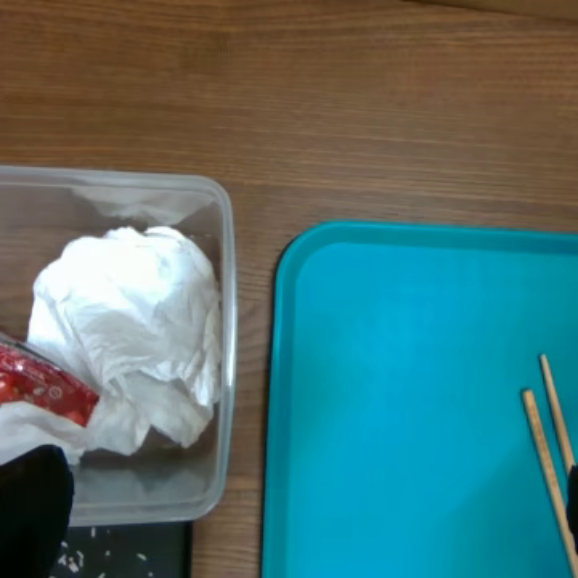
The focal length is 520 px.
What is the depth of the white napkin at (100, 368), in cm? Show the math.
Physical size: about 13.8 cm
Endpoints: (98, 239), (102, 448)
Size in pixels = sqrt((102 - 98)^2 + (448 - 239)^2) = 209 px
Depth = focal length * physical size / size in pixels = 520 * 13.8 / 209 = 34.3 cm
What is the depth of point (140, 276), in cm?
35.2
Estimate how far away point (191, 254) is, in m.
0.361
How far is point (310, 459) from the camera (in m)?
0.370
